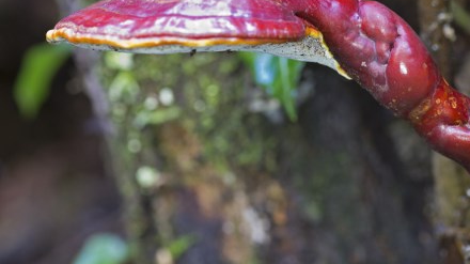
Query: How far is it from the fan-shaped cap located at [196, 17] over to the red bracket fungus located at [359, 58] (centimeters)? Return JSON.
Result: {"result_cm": 5}
